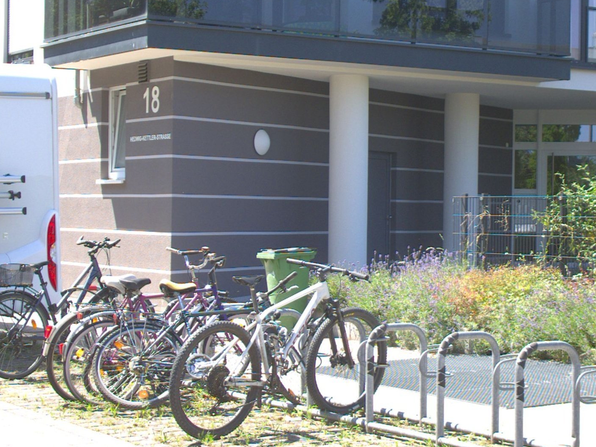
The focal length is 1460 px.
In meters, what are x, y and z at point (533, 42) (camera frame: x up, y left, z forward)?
(2.60, -3.41, 21.08)

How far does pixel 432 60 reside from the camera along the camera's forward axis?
20.2 metres

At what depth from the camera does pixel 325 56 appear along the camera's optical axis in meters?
19.8

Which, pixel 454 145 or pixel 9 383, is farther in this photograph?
pixel 454 145

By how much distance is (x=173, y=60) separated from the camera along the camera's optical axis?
19.3 meters

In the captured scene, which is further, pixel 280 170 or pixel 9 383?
pixel 280 170

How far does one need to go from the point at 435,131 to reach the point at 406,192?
1.31 m

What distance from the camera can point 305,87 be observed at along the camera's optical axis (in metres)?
21.2

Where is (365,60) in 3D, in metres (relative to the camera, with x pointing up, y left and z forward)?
(2.24, -0.93, 20.17)

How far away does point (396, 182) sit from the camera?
2359 centimetres

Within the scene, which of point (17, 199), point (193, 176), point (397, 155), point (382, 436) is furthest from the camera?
point (397, 155)

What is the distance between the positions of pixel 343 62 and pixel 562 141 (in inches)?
317

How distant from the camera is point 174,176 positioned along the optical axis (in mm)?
19245

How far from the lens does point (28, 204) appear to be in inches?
546

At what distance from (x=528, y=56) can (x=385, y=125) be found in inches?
117

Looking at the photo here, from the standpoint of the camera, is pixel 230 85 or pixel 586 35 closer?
pixel 230 85

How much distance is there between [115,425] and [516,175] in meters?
18.5

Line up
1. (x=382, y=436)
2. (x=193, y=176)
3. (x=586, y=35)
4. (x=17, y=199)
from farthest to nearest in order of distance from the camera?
(x=586, y=35), (x=193, y=176), (x=17, y=199), (x=382, y=436)

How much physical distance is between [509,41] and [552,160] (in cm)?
669

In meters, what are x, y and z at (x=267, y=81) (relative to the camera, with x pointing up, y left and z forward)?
(1.98, 0.42, 20.47)

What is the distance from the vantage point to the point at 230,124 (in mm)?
19796

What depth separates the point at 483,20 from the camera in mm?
22022

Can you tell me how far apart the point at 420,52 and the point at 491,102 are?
400 centimetres
